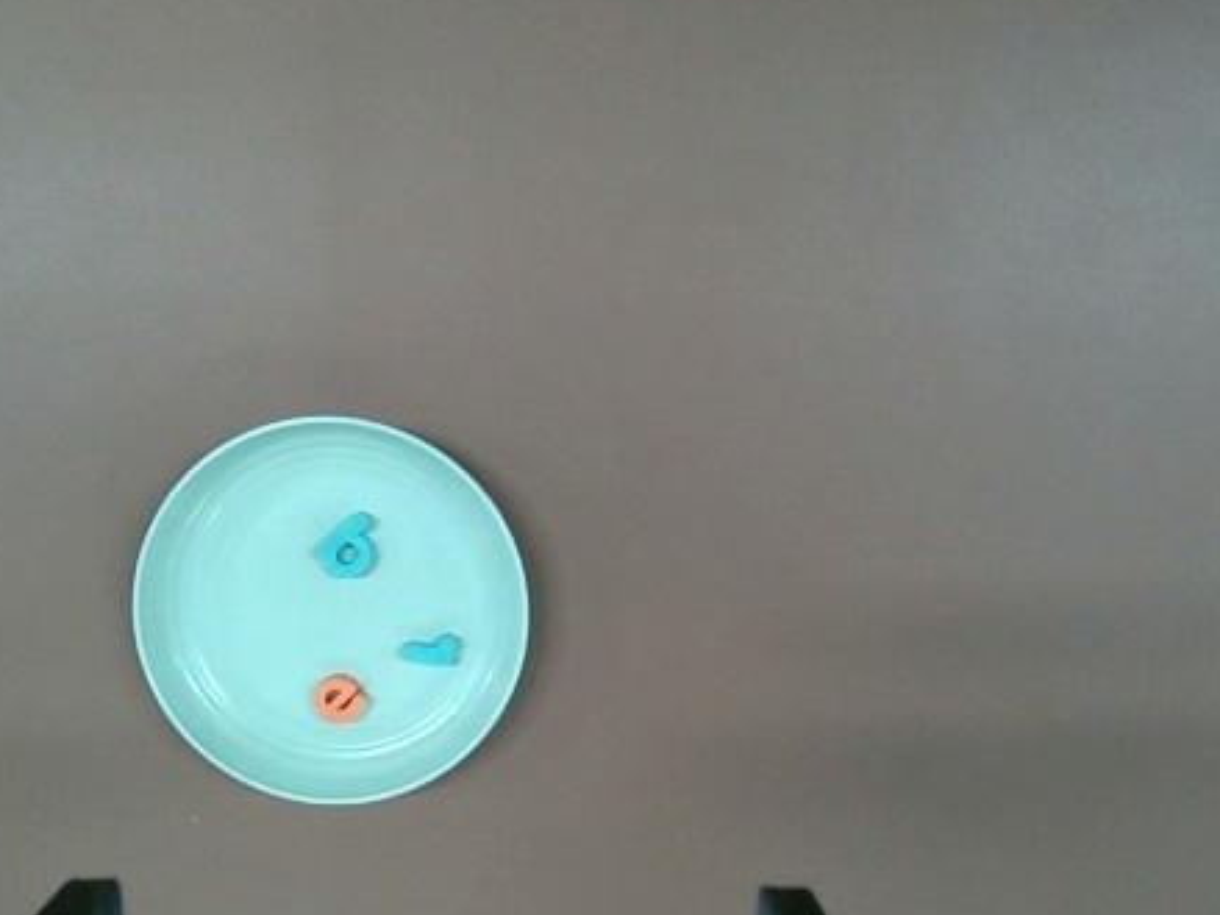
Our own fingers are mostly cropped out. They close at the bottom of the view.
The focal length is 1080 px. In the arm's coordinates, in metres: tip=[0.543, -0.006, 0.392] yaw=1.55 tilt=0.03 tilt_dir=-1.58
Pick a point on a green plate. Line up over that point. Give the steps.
Green plate: pixel (251, 613)
Spot straight below the gripper: (517, 553)
Error right in the picture ≈ -0.139 m
Error up in the picture ≈ -0.034 m
Picture right, in the arm's axes = (cos(yaw), sin(yaw)) = (cos(1.55), sin(1.55)) = (0.021, 1.000)
Picture up, in the arm's axes = (-sin(yaw), cos(yaw)) = (-1.000, 0.021)
Move = error right × picture right + error up × picture up = -0.139 × (0.021, 1.000) + (-0.034) × (-1.000, 0.021) = (0.031, -0.140) m
Goal = tip + move = (0.543, -0.006) + (0.031, -0.140) = (0.574, -0.146) m
Length of the move = √(0.031² + (-0.140)²) = 0.143 m
Lined up before the move (within 0.02 m)? 0.143 ≥ 0.02, so no
